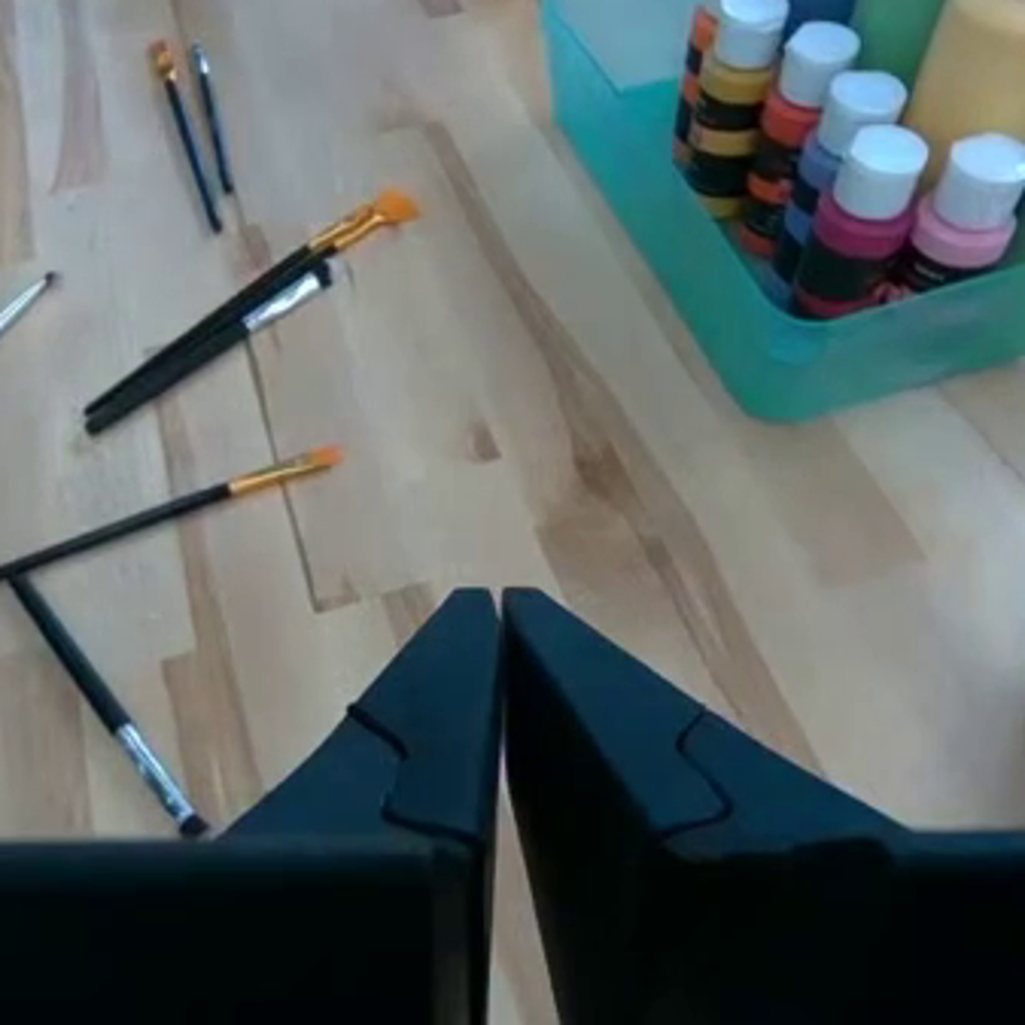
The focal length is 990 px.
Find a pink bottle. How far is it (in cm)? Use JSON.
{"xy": [965, 214], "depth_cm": 33.3}
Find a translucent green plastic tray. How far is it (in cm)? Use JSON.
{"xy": [804, 369], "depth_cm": 36.2}
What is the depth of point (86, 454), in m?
0.41
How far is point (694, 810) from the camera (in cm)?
6.1
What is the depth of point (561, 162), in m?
0.50
